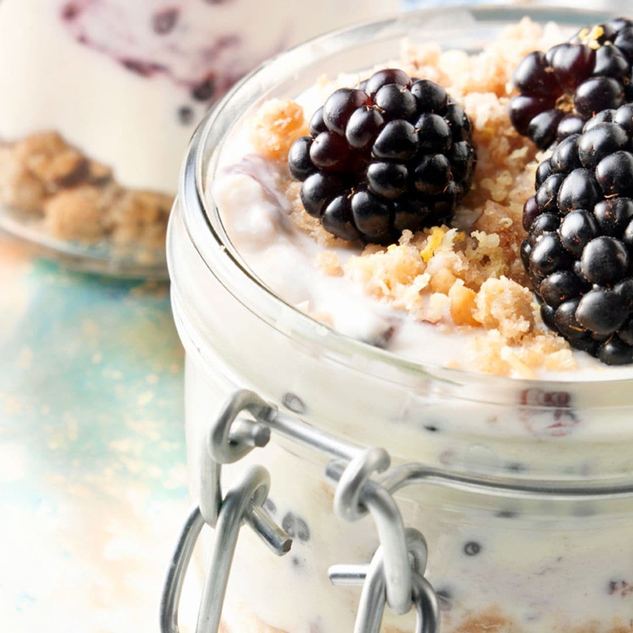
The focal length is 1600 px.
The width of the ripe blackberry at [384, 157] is 2.0 cm.
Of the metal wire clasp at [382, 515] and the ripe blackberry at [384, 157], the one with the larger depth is the ripe blackberry.
